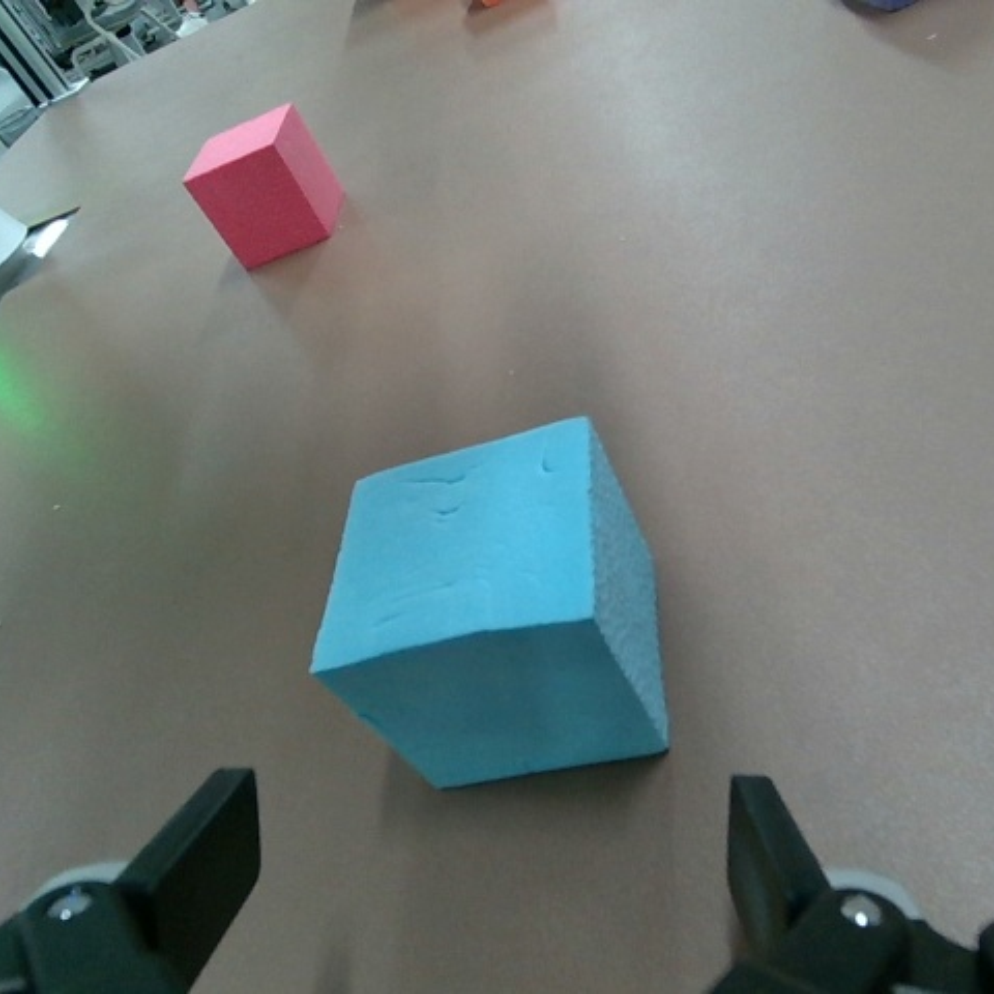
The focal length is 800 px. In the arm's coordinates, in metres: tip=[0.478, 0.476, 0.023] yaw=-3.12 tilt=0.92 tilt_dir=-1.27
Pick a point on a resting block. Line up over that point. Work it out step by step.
Resting block: at (491, 632)
Where the gripper would land: (555, 845)
Offset right in the image ≈ 0.008 m (measured parallel to the ground, though from here the point appears left of the landing spot)
Offset up in the image ≈ 0.020 m
Image right, in the arm's axes = (cos(yaw), sin(yaw)) = (cos(-3.12), sin(-3.12)) = (-1.000, -0.022)
Image up, in the arm's axes = (-sin(yaw), cos(yaw)) = (0.022, -1.000)
Move = offset right · image right + offset up · image up = 0.008 · (-1.000, -0.022) + 0.020 · (0.022, -1.000) = (-0.008, -0.020) m
Goal = tip + move = (0.478, 0.476) + (-0.008, -0.020) = (0.470, 0.456) m
Length of the move = √((-0.008)² + (-0.020)²) = 0.022 m
Lined up before moving (within 0.02 m)? 0.022 ≥ 0.02, so no
